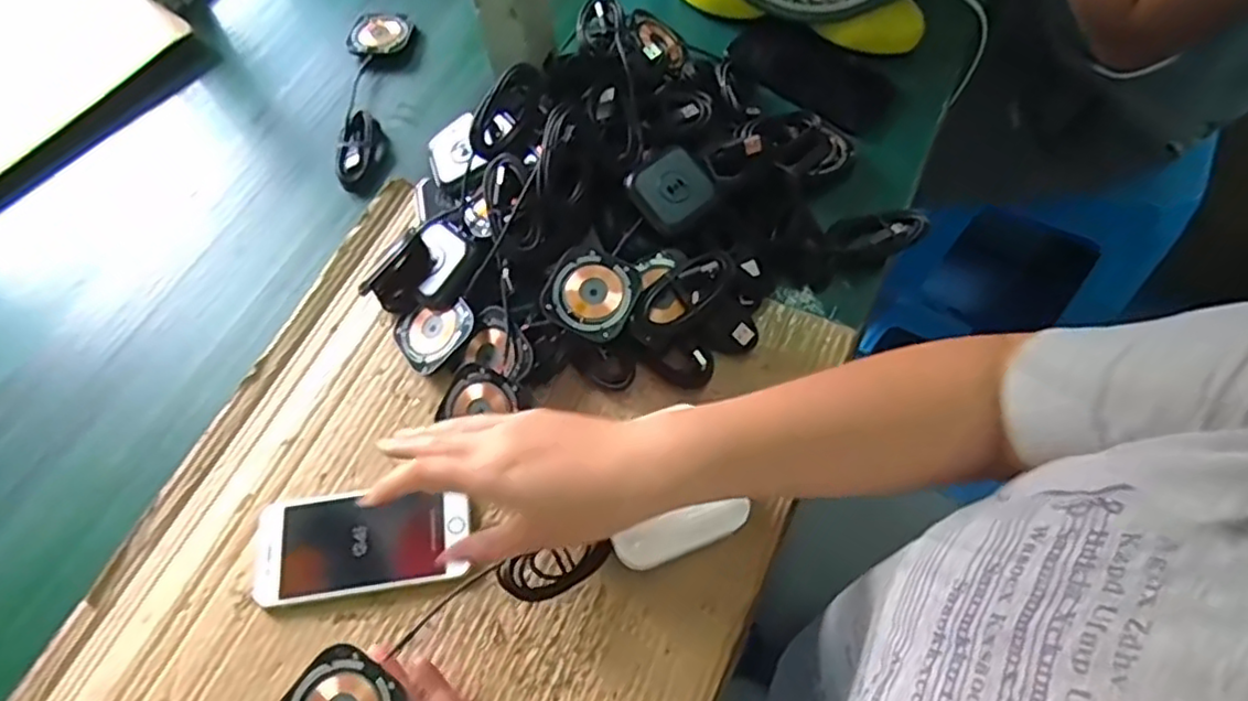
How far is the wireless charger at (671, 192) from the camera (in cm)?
50.3
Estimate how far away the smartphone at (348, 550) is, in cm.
46.0
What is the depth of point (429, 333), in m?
0.51
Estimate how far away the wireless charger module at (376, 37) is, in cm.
69.5
